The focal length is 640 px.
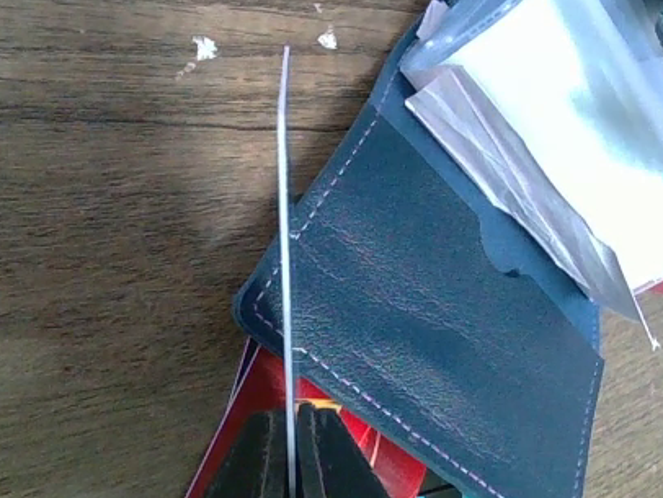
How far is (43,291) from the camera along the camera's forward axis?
10.9cm

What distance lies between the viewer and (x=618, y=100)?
6.44 inches

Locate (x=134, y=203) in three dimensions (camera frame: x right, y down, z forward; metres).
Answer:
(-0.038, -0.009, 0.120)

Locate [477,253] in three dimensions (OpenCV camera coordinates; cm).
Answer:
(3.6, 0.1, 16.3)

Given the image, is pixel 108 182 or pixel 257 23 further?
pixel 257 23

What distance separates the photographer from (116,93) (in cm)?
11.9

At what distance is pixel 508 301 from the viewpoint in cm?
16.7

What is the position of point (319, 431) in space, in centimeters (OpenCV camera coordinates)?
(-0.2, 2.4, 8.4)

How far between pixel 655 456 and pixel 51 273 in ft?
0.66

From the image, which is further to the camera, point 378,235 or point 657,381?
point 657,381

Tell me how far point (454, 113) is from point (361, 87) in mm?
23

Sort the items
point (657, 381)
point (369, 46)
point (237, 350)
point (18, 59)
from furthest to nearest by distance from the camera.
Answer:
point (657, 381) > point (369, 46) > point (237, 350) > point (18, 59)

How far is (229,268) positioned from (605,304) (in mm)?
111

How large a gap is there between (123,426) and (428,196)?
0.09 meters

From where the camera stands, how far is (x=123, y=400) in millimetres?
117

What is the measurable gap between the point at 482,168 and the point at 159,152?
0.08m

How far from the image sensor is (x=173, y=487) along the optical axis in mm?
122

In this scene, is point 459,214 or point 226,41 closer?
point 226,41

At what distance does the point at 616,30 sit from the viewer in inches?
6.65

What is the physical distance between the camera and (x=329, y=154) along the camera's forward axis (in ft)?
0.48

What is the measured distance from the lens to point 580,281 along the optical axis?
18.1 cm

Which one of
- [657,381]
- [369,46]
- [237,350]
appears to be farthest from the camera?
[657,381]
